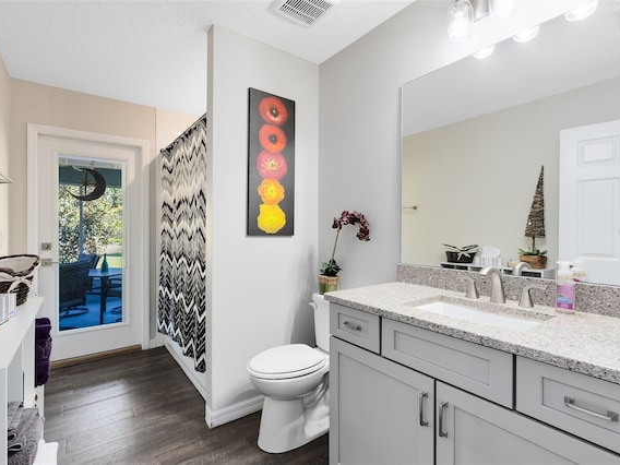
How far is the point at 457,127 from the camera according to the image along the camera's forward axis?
1.65 m

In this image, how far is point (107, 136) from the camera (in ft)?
9.95

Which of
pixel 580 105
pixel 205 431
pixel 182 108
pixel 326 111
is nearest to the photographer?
pixel 580 105

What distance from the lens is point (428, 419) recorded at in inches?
44.5

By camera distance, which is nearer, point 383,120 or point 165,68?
point 383,120

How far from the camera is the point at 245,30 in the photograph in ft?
6.72

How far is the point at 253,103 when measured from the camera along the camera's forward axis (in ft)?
7.00

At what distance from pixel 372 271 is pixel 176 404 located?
64.1 inches

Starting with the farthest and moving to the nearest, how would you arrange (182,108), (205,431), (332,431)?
(182,108) > (205,431) > (332,431)

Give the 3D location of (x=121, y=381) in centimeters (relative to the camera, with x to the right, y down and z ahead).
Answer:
(-149, 118, 258)

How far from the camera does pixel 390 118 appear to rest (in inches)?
77.0

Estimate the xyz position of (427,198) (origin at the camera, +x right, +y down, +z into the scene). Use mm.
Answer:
(638, -188, 1780)

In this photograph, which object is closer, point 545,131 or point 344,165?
point 545,131

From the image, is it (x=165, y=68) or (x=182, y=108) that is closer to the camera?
(x=165, y=68)

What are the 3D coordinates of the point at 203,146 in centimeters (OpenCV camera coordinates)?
(-76, -61, 231)

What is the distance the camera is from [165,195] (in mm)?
3258

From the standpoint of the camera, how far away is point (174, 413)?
2.13 m

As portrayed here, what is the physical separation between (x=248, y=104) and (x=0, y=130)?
1770 millimetres

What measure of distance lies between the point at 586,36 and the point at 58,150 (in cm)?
371

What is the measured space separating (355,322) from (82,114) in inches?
121

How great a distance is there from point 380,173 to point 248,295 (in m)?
1.15

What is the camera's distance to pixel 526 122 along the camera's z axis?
4.62 feet

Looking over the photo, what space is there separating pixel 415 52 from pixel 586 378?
1.70 metres
